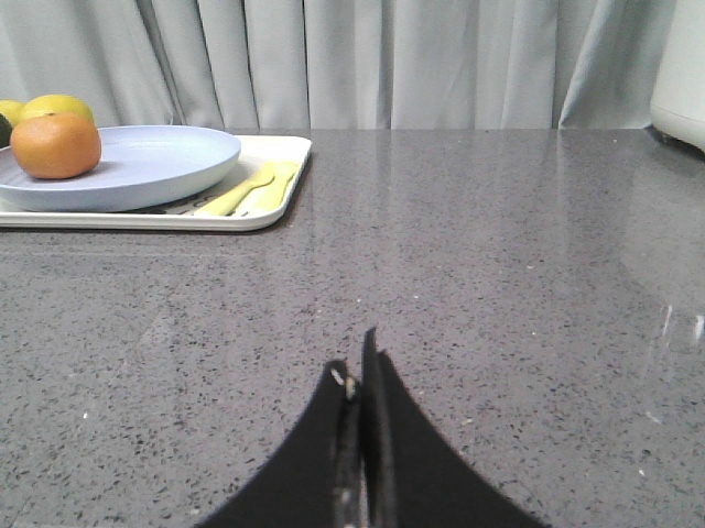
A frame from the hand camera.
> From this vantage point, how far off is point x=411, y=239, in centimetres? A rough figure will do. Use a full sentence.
Point x=411, y=239 is at a depth of 41 cm.
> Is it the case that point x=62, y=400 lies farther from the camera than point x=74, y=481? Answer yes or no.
Yes.
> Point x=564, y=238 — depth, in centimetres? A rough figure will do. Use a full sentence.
Along the camera's viewing axis, point x=564, y=238 is 41 cm out.
